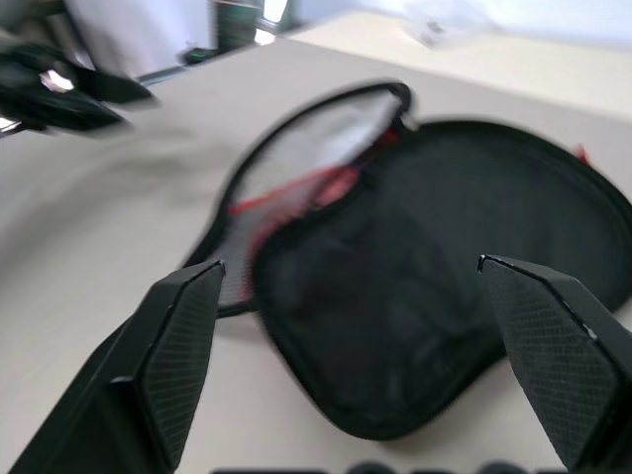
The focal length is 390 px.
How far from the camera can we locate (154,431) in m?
0.063

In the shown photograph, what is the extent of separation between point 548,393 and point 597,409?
14 millimetres

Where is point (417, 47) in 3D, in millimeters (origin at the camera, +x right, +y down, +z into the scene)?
(153, -287, 588)

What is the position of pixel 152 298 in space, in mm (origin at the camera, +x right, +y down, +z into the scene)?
(-32, 12, 75)

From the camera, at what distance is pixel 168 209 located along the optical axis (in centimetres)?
32.3

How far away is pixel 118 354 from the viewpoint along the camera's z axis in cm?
6.2

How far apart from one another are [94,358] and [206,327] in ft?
0.095

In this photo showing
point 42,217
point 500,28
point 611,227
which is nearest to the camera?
point 611,227

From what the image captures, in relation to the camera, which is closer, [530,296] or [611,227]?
[530,296]

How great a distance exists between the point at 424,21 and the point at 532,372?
705 millimetres

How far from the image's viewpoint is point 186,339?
75mm

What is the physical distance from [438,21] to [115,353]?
734 millimetres

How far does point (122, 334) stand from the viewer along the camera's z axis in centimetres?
6.6

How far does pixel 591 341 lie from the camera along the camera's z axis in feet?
0.212

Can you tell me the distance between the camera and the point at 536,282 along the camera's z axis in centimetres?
8.0

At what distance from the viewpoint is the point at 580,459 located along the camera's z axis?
0.067 metres

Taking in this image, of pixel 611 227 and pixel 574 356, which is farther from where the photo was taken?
pixel 611 227

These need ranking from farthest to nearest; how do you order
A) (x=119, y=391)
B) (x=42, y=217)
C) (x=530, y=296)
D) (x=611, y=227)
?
(x=42, y=217) > (x=611, y=227) > (x=530, y=296) > (x=119, y=391)

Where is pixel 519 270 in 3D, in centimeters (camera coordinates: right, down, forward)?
(4.6, 0.7, 8.8)

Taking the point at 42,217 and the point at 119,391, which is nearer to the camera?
the point at 119,391

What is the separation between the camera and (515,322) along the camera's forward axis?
9.0cm

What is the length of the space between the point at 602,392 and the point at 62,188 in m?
0.426
